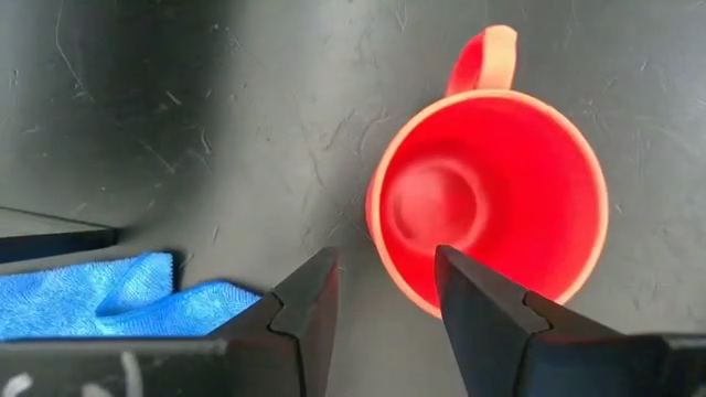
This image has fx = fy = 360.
Is the pixel column number of the red mug located at (487, 186) higher than that of the image's centre column?
yes
If the wrist turned the camera away from the cloth located at (99, 298), would it be turning right or left?
right
